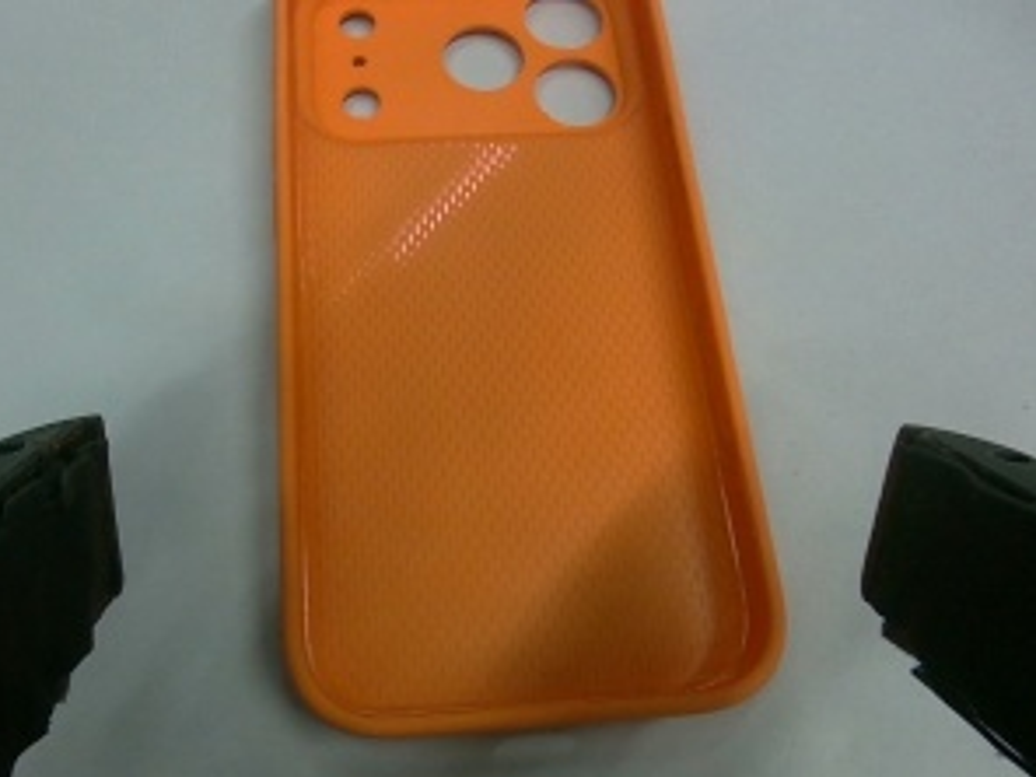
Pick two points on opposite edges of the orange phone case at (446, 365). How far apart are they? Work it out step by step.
Physical span ≈ 7.6 cm
Endpoints: (281, 368), (733, 361)
Span in the image = √((733 - 281)² + (368 - 361)²) = 452 px
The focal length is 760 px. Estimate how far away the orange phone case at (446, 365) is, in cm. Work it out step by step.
Distance = focal length · physical span / span in the image = 760 · 7.6 / 452 = 12.8 cm
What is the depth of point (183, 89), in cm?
15.5
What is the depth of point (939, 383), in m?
0.136
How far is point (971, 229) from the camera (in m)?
0.146
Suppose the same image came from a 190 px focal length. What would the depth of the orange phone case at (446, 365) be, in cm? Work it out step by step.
Distance = focal length · physical span / span in the image = 190 · 7.6 / 452 = 3.2 cm
